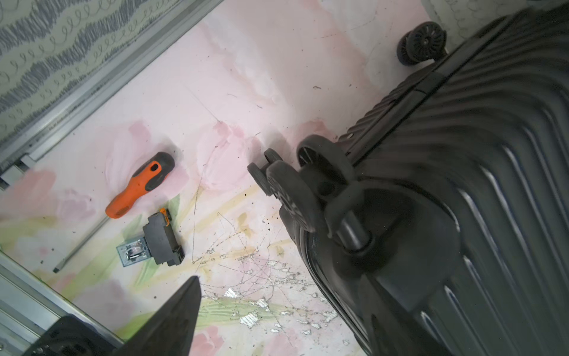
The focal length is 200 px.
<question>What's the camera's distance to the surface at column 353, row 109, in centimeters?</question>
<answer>34.1 centimeters.</answer>
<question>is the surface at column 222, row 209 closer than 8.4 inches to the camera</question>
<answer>Nope.</answer>
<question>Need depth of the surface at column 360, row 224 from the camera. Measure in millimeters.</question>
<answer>127 millimeters.</answer>
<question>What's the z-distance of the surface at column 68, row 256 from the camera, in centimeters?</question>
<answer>26.0 centimeters.</answer>
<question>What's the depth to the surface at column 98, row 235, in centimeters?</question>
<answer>26.6 centimeters.</answer>
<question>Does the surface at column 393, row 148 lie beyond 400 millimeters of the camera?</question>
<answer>Nope.</answer>
